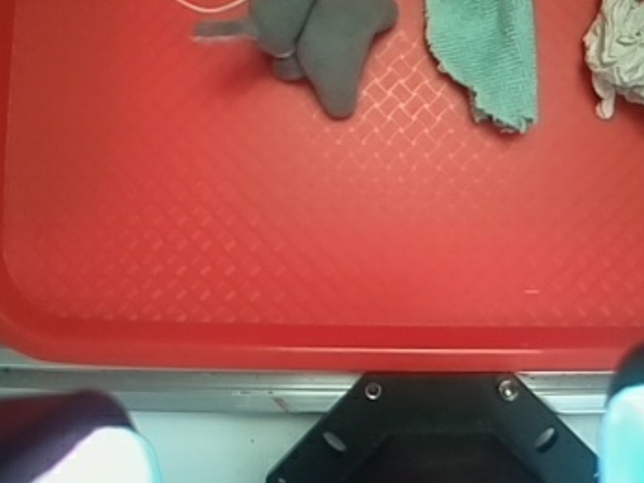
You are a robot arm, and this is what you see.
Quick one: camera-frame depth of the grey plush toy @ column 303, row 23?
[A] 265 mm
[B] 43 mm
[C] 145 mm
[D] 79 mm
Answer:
A
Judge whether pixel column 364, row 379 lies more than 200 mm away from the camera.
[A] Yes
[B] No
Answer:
A
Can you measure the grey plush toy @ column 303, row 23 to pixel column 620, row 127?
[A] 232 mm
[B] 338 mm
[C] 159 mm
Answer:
C
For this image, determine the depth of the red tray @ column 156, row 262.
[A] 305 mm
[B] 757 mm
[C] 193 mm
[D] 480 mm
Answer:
A
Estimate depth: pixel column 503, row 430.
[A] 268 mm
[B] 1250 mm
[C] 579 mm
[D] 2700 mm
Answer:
A
